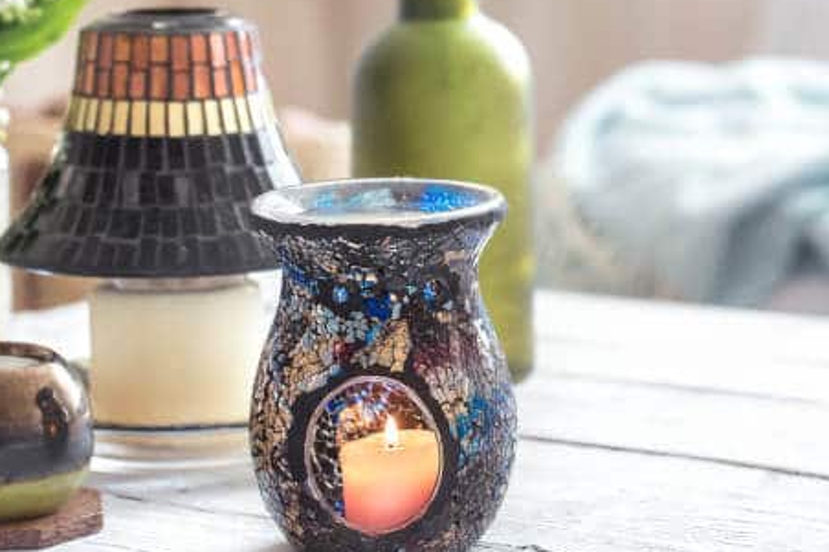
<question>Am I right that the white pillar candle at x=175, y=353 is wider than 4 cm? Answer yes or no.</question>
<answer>Yes</answer>
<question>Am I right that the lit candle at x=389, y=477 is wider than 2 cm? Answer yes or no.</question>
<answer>Yes</answer>
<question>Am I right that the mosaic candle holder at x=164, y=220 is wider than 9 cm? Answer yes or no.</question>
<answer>Yes</answer>
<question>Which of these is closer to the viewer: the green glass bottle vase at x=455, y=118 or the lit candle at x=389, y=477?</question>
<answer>The lit candle</answer>
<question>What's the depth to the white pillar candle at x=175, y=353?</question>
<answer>About 120.3 cm</answer>
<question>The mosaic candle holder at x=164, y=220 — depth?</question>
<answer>About 117.9 cm</answer>
